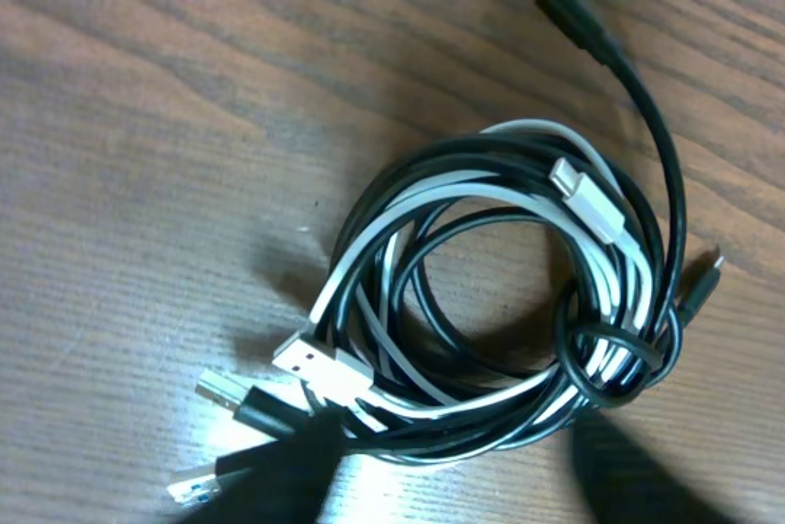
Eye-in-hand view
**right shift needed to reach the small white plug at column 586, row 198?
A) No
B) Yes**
B

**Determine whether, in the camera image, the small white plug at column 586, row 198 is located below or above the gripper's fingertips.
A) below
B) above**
B

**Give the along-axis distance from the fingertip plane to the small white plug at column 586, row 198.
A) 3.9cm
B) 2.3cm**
A

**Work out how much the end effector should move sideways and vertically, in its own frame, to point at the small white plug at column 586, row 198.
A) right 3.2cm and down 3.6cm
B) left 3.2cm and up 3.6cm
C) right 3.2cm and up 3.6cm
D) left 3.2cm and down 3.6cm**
C

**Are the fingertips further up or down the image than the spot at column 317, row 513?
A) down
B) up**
B

